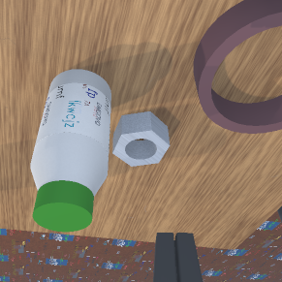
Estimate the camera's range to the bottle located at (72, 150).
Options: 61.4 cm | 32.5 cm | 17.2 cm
17.2 cm

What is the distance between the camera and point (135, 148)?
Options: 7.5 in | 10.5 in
10.5 in

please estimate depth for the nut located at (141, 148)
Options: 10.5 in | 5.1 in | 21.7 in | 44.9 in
10.5 in

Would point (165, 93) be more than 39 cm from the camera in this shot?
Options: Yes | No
No

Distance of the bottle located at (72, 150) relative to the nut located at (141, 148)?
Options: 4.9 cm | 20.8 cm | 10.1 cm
10.1 cm

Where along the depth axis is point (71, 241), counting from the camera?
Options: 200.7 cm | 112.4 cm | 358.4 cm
200.7 cm

